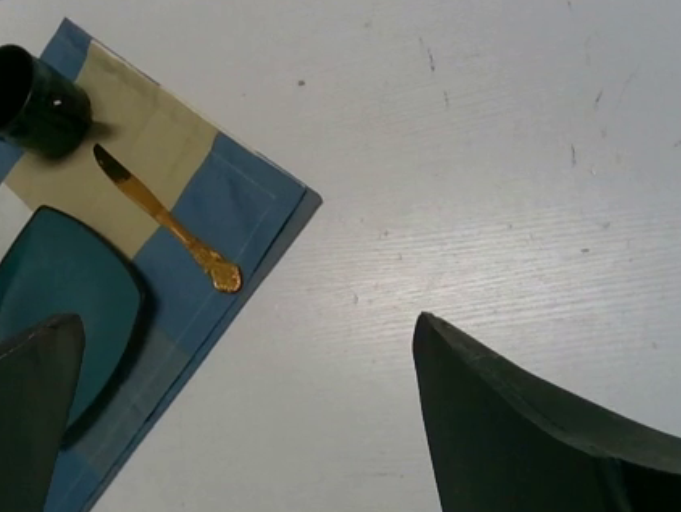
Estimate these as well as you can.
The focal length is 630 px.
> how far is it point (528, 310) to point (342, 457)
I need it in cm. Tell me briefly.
Looks like 17.0 centimeters.
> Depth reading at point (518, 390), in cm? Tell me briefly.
Roughly 10.4 centimeters.
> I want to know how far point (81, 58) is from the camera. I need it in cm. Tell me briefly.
Maybe 63.2 centimeters.
